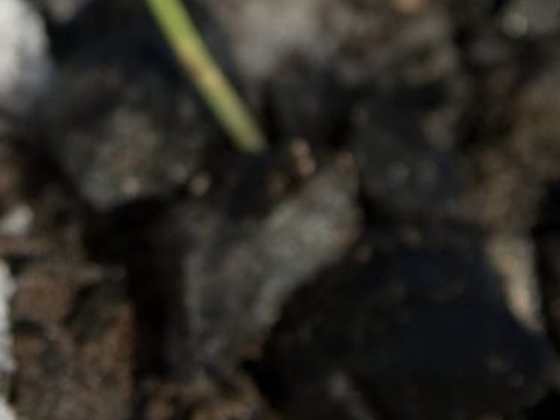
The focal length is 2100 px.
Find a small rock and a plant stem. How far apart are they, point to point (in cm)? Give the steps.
Small rock: pixel (258, 264), depth ≈ 23.3 cm
Plant stem: pixel (182, 30), depth ≈ 22.8 cm
Difference in the image plane ≈ 2.7 cm
Depth difference = 23.3 − 22.8 = 0.5 cm
Straight-line distance = √(difference in the image plane² + depth difference²) = √(2.7² + 0.5²) = 2.7 cm
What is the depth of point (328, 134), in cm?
25.2
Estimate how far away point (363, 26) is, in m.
0.26
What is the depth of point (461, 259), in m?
0.24
